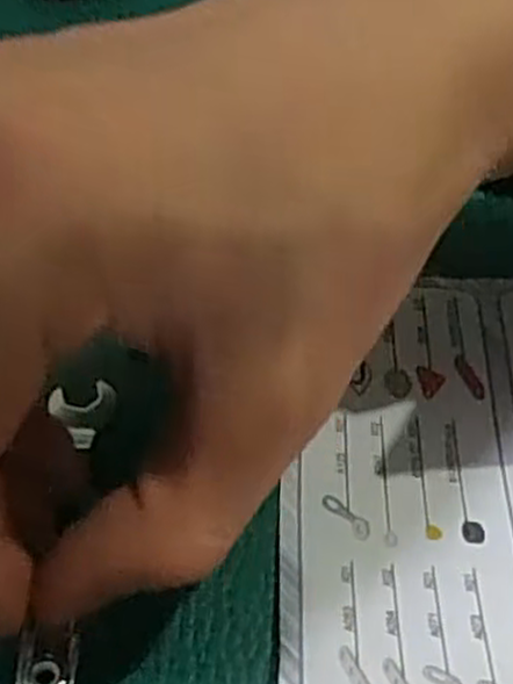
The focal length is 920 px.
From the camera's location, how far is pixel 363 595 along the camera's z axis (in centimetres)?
16.4

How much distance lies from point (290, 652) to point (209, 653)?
15 millimetres

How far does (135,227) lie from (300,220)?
0.027m

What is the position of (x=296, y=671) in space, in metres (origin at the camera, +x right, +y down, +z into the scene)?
(0.007, 0.056, 0.151)

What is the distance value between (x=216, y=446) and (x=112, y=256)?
3.8 cm

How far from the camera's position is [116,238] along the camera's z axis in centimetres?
11.0

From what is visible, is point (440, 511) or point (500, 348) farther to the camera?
point (500, 348)

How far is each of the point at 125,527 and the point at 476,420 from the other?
90 mm

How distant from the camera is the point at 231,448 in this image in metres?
0.136

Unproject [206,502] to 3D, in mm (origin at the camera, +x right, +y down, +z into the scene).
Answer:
(-8, 24, 137)

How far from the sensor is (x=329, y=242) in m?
0.132

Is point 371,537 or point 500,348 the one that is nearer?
point 371,537

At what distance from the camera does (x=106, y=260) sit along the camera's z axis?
0.361ft

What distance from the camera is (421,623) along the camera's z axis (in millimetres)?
160

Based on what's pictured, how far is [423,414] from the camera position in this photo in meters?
0.197

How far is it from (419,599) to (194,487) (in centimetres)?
5.4

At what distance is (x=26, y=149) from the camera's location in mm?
107

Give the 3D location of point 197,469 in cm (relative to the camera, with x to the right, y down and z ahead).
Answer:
(-0.9, 1.9, 13.7)

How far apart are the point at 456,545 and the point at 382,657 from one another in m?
0.030

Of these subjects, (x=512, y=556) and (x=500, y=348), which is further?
(x=500, y=348)

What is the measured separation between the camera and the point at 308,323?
13.3cm
